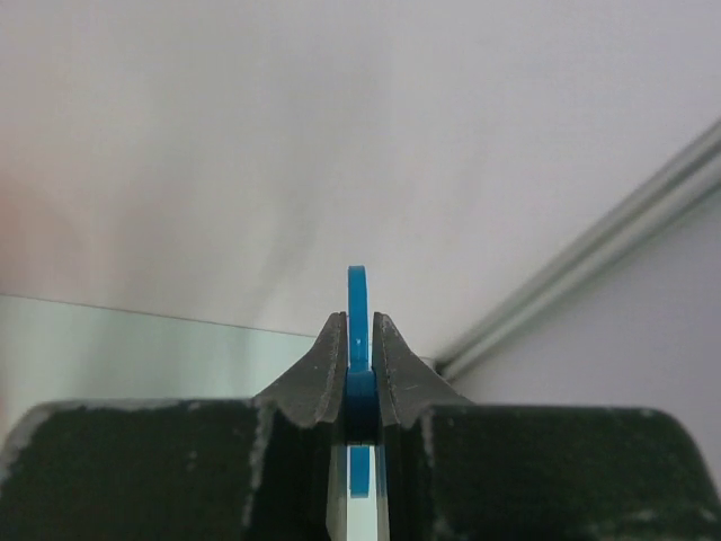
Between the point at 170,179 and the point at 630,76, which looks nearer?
the point at 630,76

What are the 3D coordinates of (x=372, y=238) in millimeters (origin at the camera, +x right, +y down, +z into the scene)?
(6, -30, 371)

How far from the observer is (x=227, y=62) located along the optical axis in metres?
0.237

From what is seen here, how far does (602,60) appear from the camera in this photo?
0.802ft

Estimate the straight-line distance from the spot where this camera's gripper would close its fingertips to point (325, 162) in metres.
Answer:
0.179

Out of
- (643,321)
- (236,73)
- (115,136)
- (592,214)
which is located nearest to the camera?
(236,73)

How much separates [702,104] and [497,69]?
0.137m

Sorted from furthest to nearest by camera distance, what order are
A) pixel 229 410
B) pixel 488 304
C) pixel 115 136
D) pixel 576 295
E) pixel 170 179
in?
pixel 488 304
pixel 576 295
pixel 170 179
pixel 115 136
pixel 229 410

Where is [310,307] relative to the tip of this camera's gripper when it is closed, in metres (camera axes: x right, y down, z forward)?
(-0.057, 0.018, 0.315)

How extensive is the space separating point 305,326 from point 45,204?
26.9 cm

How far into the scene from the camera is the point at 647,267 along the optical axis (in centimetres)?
33.3

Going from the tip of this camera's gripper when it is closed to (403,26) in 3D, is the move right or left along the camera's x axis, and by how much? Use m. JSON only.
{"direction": "right", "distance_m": 0.021}

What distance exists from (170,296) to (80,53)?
0.827 feet

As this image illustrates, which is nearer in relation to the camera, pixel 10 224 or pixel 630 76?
pixel 630 76

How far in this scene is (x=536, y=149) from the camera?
297 millimetres

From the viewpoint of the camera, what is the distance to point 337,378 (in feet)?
0.299

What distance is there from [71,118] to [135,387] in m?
0.271

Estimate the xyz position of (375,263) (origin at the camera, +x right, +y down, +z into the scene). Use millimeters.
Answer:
(9, -10, 400)

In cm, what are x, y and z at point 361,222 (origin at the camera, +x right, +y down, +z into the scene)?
(-0.4, -4.1, 35.3)

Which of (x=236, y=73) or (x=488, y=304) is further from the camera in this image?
(x=488, y=304)

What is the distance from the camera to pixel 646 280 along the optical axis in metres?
0.333

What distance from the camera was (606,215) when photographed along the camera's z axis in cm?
35.0

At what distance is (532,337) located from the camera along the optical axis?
1.447 feet

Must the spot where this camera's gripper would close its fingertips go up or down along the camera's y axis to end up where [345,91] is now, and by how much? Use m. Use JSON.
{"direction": "up", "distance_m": 0.123}

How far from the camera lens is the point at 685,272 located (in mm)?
305

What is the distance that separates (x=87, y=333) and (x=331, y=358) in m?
0.438
